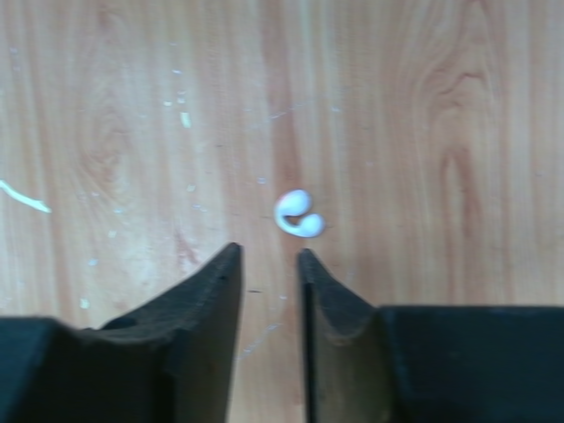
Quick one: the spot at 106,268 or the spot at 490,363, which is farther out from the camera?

The spot at 106,268

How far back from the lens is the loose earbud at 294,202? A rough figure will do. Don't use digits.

Twenty centimetres

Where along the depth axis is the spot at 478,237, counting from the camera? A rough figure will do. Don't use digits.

Twenty-one centimetres

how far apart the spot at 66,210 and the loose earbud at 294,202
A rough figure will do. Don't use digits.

Thirteen centimetres

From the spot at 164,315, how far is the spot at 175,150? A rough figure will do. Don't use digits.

Fifteen centimetres

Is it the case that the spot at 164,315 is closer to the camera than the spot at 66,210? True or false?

True

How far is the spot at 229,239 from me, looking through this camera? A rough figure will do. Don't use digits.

Twenty-two centimetres

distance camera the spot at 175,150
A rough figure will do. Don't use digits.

Twenty-one centimetres

